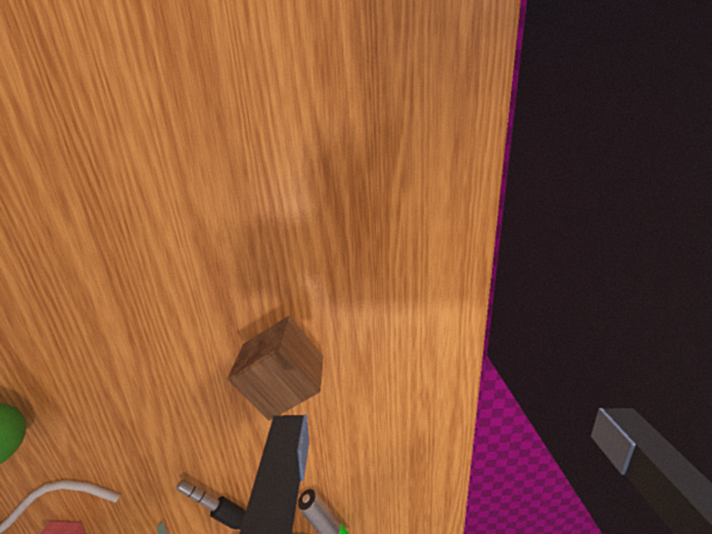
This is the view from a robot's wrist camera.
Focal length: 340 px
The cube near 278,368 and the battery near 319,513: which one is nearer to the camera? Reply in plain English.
Of the cube near 278,368 and the battery near 319,513, the shallower in depth is the cube.
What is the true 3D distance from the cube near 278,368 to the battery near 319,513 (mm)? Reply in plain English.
Between the cube near 278,368 and the battery near 319,513, the distance is 131 mm.
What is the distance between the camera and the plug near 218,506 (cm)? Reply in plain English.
In this image, the depth of the plug near 218,506 is roughly 22.1 cm.
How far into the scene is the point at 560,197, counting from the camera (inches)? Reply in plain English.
Along the camera's viewing axis, the point at 560,197 is 23.0 in out.
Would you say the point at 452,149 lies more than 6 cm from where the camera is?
Yes.
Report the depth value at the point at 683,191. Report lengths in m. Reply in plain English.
The point at 683,191 is at a depth of 0.370 m.
